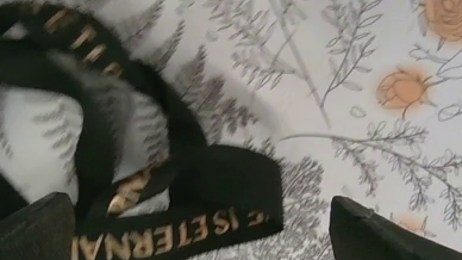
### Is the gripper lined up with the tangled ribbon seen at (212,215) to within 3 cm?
no

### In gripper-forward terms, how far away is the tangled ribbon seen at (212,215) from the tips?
2.8 cm

